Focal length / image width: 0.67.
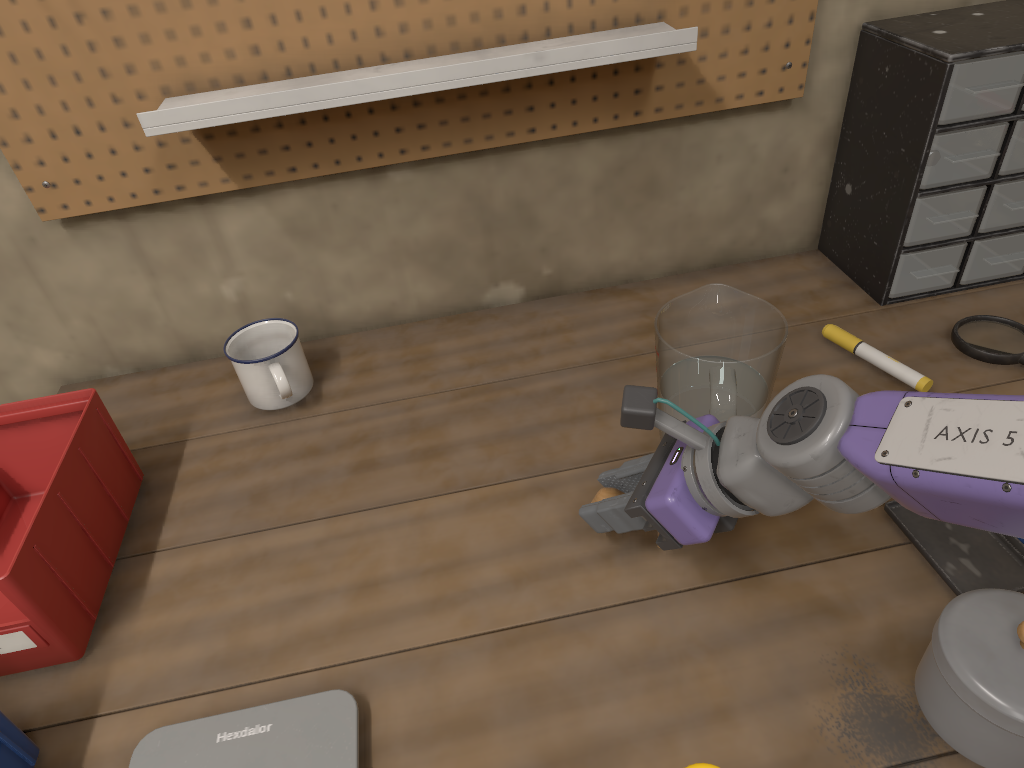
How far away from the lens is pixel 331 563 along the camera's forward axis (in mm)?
661

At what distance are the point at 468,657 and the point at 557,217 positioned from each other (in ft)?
1.861

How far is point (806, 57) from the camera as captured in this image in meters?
0.817

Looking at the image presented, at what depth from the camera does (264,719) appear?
0.531 m

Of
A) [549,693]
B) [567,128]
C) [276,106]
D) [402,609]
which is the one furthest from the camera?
[567,128]

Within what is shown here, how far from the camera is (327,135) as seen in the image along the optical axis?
0.778 meters

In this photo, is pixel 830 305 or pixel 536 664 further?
pixel 830 305

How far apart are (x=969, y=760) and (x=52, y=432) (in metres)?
0.857

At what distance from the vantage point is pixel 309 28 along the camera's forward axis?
71.1 cm

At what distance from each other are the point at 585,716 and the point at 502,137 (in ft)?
2.016

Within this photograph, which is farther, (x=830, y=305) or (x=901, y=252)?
(x=830, y=305)

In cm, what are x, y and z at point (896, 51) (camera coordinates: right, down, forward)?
(42.7, -36.9, 77.3)

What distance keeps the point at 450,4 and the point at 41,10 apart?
1.280 ft

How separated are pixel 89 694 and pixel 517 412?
0.478 meters

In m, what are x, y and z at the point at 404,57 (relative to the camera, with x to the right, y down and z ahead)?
(-0.115, -0.348, 0.743)

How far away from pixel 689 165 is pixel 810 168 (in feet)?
0.570

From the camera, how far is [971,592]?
49.1cm

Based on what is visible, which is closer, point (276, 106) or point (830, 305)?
point (276, 106)

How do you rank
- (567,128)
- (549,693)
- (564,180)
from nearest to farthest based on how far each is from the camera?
(549,693)
(567,128)
(564,180)

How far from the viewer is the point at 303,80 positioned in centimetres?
72.7

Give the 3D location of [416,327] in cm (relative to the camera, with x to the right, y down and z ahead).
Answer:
(-13.1, -7.8, 95.7)

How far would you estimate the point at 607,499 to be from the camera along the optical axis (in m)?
0.591

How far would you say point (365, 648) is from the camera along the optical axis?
588 mm
